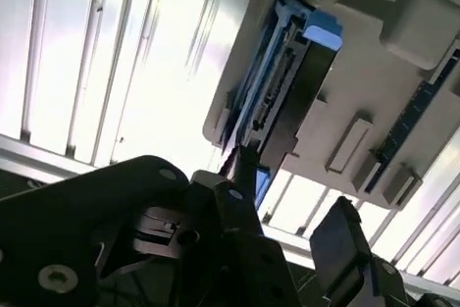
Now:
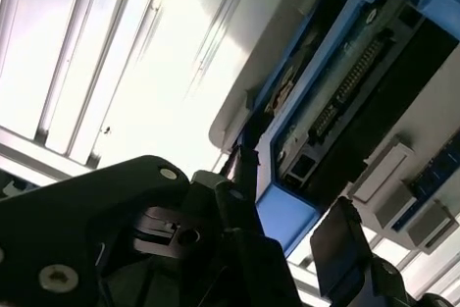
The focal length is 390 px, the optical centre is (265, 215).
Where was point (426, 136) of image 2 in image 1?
[381, 111]
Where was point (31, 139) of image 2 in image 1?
[63, 154]
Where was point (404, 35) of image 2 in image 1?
[301, 50]
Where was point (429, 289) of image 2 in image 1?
[412, 245]
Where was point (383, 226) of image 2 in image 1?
[357, 190]
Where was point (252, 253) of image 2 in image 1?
on the gripper
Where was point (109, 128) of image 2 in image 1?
[123, 138]
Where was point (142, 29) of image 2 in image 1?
[138, 55]
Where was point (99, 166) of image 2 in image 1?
hidden
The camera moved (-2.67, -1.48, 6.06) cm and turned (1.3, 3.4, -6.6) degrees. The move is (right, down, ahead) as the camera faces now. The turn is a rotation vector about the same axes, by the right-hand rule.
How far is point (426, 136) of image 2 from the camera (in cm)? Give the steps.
Same point in image 1: (381, 111)
Lens distortion: small
With the camera's turn undone = (381, 111) rotated by (-1.3, -3.4, 6.6) degrees = (366, 134)
Disparity in x = 366 - 426 = -60 px
Pixels from centre = 366 - 265 = 101 px
Depth = (focal length * move right - pixels from centre * move ahead) / disparity = (390 * (-2.67) - 101 * 6.06) / (-60) = (-1041.3 - 612.06) / (-60) = -1653.36 / (-60) = 27.6 cm
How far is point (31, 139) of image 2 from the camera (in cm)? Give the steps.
Same point in image 1: (63, 154)
Lens distortion: small
With the camera's turn undone = (63, 154) rotated by (-1.3, -3.4, 6.6) degrees = (42, 136)
Disparity in x = 42 - 31 = 11 px
Pixels from centre = 42 - 265 = -223 px
Depth = (focal length * move right - pixels from centre * move ahead) / disparity = (390 * (-2.67) - (-223) * 6.06) / 11 = (-1041.3 - (-1351.38)) / 11 = 310.08 / 11 = 28.2 cm
